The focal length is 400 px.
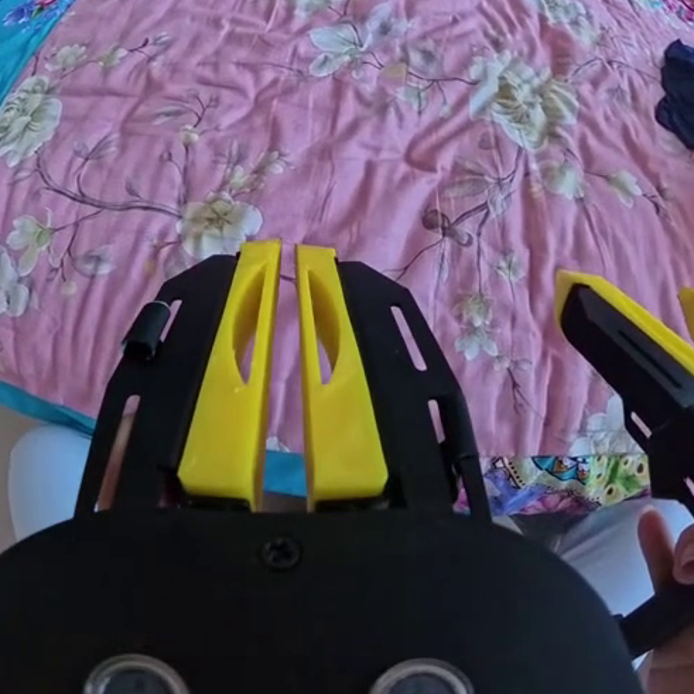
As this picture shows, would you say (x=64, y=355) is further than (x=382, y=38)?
No

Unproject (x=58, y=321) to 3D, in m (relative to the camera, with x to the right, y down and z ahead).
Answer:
(-0.319, -0.011, 0.373)

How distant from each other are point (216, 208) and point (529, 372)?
0.377m

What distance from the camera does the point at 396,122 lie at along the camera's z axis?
43.1 centimetres

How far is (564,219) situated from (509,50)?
11.33 inches

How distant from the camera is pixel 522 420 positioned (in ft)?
1.297

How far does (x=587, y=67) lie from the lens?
1.496 ft

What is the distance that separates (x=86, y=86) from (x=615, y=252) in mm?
757

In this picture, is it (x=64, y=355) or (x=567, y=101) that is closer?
(x=64, y=355)

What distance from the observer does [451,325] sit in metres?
0.405

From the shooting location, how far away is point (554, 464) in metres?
0.408

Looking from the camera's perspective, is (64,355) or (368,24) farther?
(368,24)

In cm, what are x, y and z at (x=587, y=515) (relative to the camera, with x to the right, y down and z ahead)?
(30.9, 23.3, 46.0)

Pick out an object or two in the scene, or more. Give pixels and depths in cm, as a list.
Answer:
- bed (347,113): 42.6 cm

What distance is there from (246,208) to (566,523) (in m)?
0.564

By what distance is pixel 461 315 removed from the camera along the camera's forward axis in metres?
0.406

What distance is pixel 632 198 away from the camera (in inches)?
16.89

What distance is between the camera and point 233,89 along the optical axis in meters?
0.416
